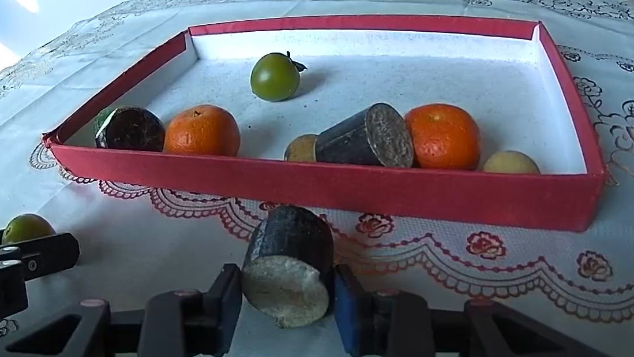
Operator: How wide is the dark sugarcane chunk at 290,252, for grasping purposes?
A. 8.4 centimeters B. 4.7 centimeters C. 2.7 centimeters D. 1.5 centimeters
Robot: C
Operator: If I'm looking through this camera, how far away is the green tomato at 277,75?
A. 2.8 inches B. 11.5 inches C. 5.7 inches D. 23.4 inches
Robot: B
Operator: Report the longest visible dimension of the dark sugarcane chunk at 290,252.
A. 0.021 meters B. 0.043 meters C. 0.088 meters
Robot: B
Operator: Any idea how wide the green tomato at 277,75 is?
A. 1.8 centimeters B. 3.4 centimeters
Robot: B
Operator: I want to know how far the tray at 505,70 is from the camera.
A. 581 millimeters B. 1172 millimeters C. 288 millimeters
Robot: C
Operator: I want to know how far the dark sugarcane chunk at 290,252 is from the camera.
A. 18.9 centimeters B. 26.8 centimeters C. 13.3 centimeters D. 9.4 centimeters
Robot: C
